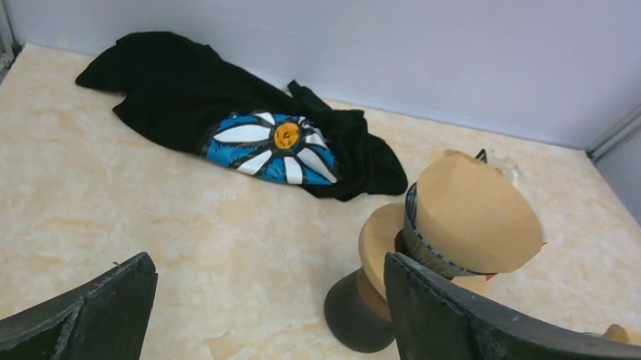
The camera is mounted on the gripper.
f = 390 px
**Question:** Give me the width of the brown paper coffee filter at pixel (475,217), please. [inches] Answer in a sentence.
**Answer:** It's about 3.7 inches across.

**Question:** camera to the brown paper coffee filter at pixel (475,217) distance pls
[inches] Answer in a sentence.
**Answer:** It's roughly 11.4 inches from the lens.

